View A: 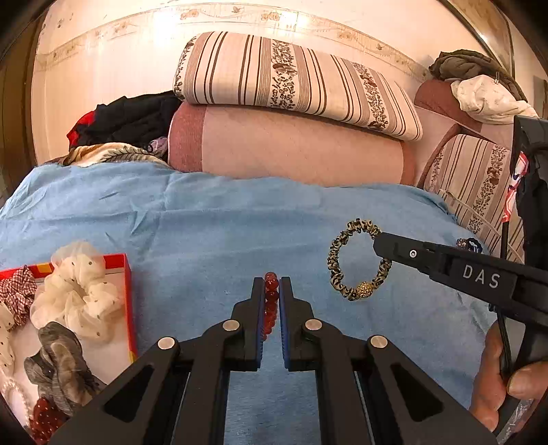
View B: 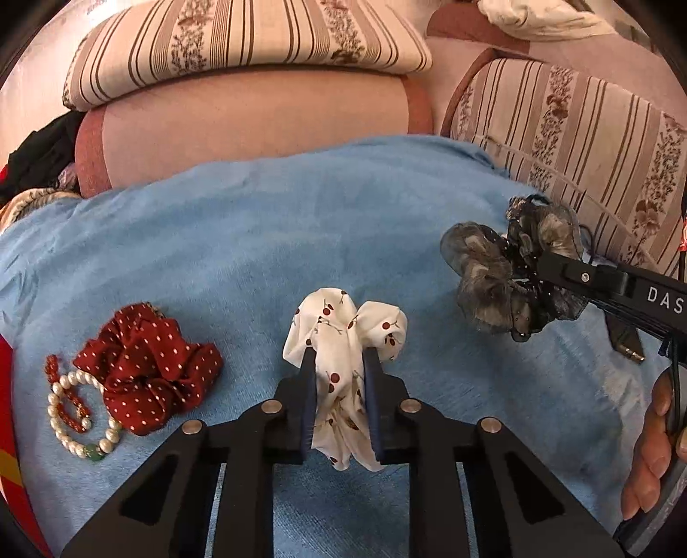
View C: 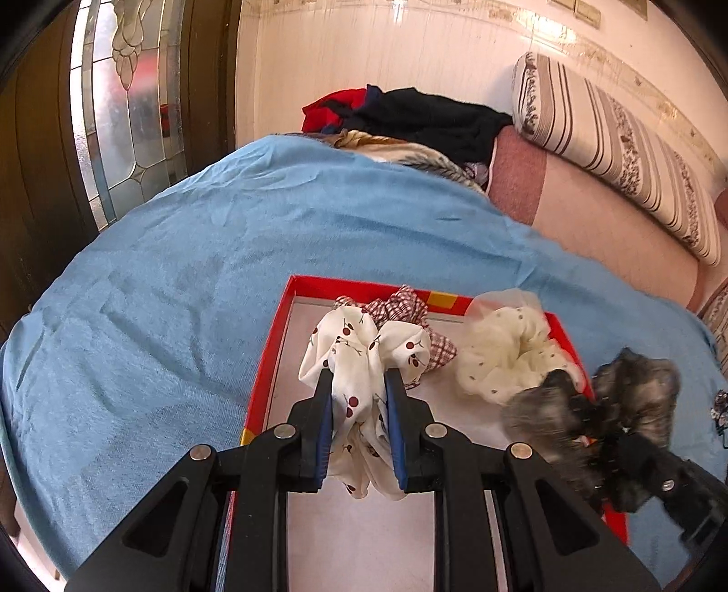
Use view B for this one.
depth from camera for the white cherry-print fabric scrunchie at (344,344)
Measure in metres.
roughly 0.104 m

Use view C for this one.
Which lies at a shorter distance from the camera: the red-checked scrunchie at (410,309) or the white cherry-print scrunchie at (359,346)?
the white cherry-print scrunchie

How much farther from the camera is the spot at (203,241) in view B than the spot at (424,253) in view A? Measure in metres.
0.114 m

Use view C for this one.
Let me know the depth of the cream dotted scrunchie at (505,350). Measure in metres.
roughly 0.192 m

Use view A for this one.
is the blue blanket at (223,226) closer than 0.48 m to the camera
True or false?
true

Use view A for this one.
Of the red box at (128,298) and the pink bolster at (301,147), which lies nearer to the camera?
the red box

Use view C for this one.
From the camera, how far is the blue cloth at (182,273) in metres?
roughly 0.240 m

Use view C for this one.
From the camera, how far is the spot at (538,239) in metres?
roughly 0.433 m

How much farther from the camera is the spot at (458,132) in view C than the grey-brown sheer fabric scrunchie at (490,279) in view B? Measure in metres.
0.396 m

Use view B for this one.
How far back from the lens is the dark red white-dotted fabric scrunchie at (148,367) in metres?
roughly 0.103 m

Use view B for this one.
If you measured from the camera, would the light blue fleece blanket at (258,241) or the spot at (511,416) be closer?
the spot at (511,416)

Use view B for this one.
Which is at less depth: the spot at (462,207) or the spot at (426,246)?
the spot at (426,246)

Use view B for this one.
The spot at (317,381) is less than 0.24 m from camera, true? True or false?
true

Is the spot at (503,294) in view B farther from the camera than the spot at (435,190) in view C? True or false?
false

